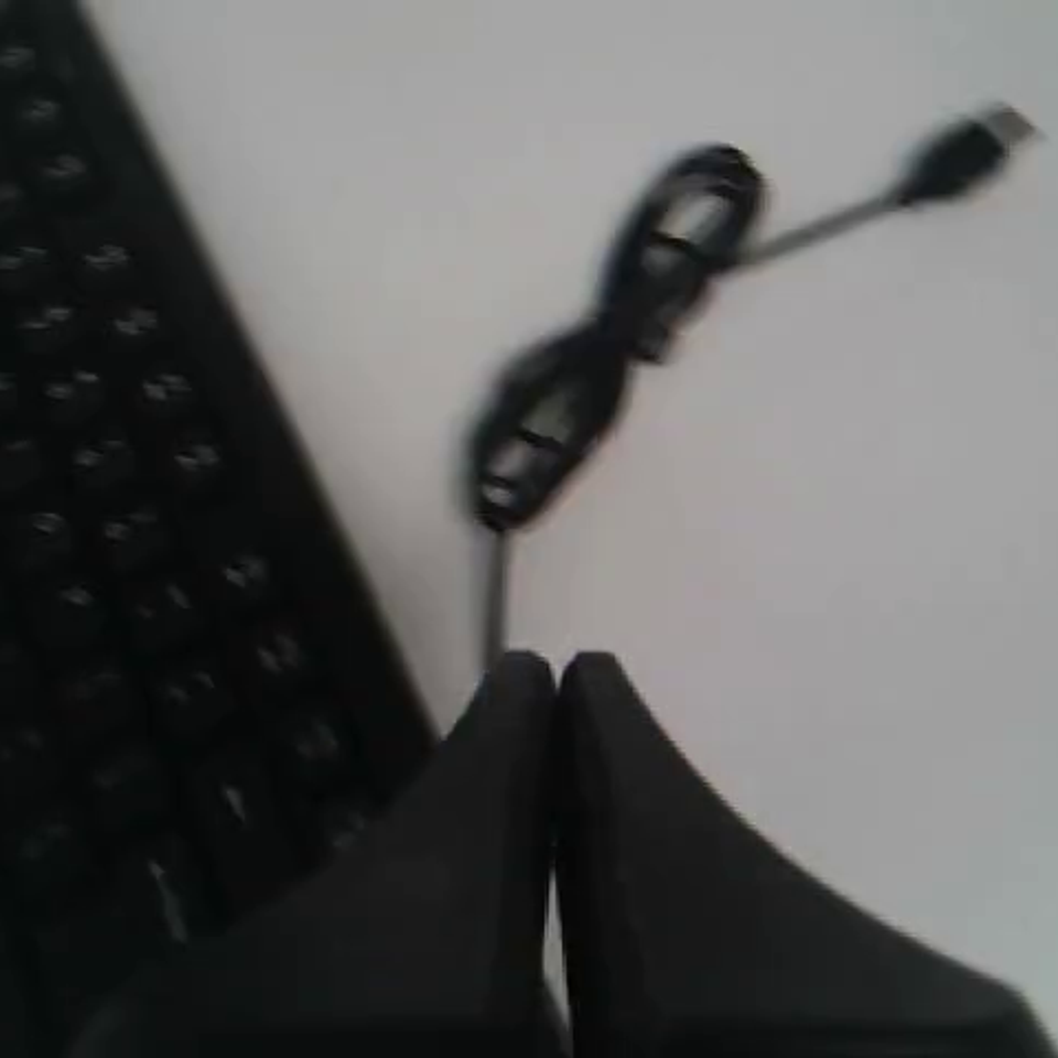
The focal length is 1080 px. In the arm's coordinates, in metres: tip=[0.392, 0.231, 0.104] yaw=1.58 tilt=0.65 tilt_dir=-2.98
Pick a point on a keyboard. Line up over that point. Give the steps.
Keyboard: at (131, 706)
Going straight down, the gripper lands at: (597, 801)
Error right in the image ~ -0.098 m
Error up in the image ~ 0.018 m
Image right, in the arm's axes = (cos(yaw), sin(yaw)) = (cos(1.58), sin(1.58)) = (-0.009, 1.000)
Image up, in the arm's axes = (-sin(yaw), cos(yaw)) = (-1.000, -0.009)
Move = error right * image right + error up * image up = -0.098 * (-0.009, 1.000) + 0.018 * (-1.000, -0.009) = (-0.017, -0.098) m
New position = tip + move = (0.392, 0.231) + (-0.017, -0.098) = (0.375, 0.133) m
Distance to move = sqrt((-0.017)**2 + (-0.098)**2) = 0.099 m
Already lined up (within 0.02 m)? 0.099 >= 0.02, so no
